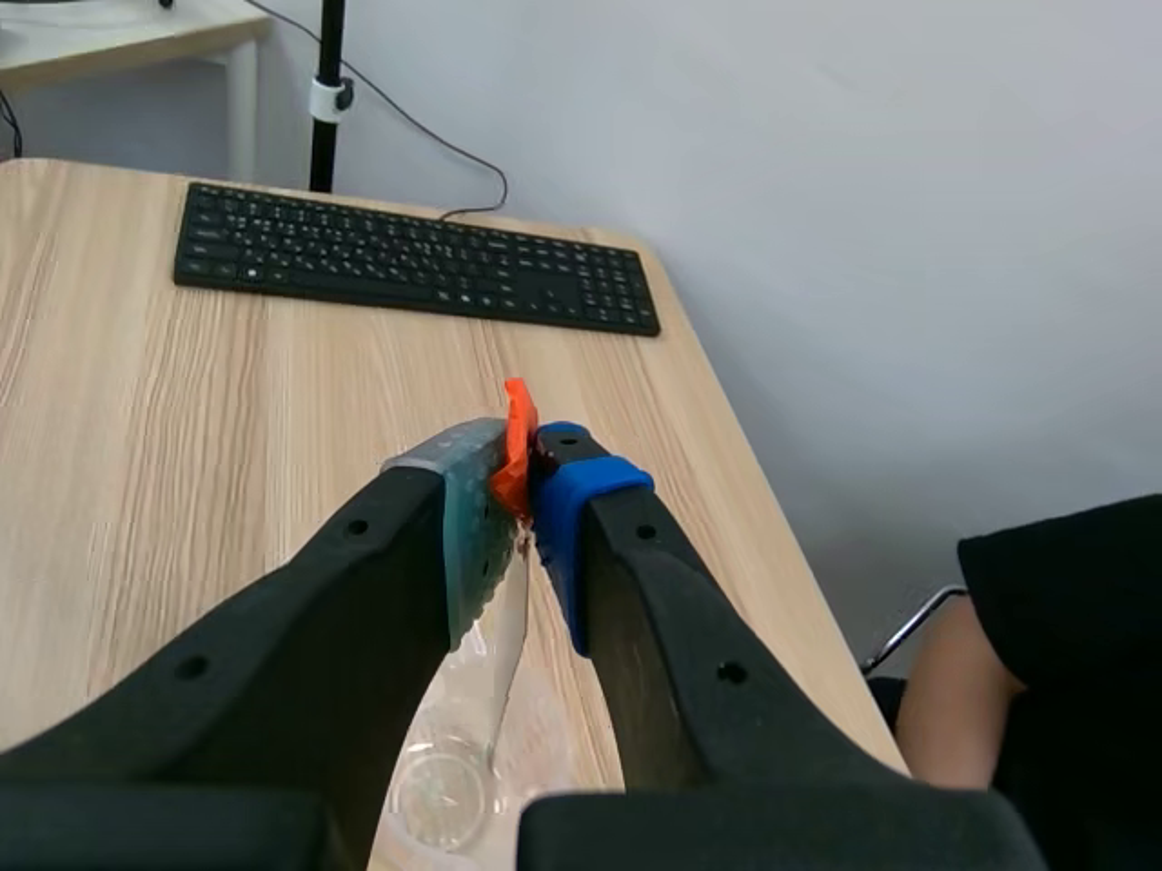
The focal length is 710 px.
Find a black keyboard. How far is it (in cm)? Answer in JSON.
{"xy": [260, 244], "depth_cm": 57.2}
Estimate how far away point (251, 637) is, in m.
0.07
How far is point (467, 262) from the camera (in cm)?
64.4
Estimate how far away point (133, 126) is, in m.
0.91
